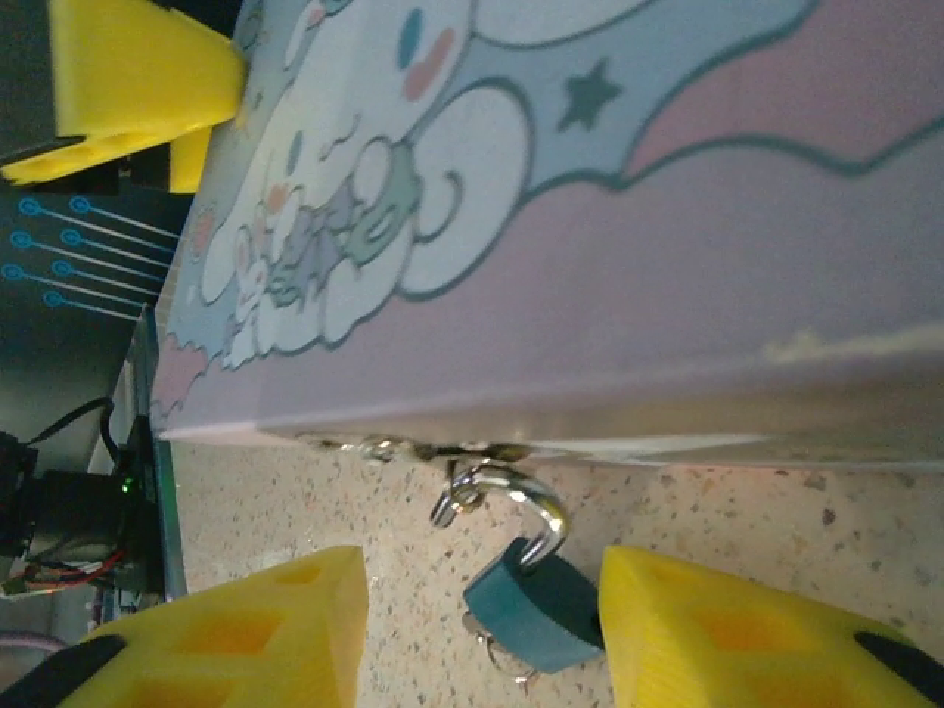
How far away from the fingertips is the small dark blue padlock @ [539, 605] in metres?

Approx. 0.020m.

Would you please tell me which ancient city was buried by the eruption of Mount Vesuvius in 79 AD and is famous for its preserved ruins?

Pompeii

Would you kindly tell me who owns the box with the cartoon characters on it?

I'm sorry, but I can't tell from the photo who owns the box.

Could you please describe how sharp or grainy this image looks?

Slightly soft and grainy

Lining up with the pale cartoon tin @ [590, 220] — what's the left/right and up/down move for the gripper in metres?

Right by 0.006m, up by 0.064m.

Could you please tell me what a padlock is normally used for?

Locking things securely

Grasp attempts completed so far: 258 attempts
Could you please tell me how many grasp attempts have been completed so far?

258 attempts

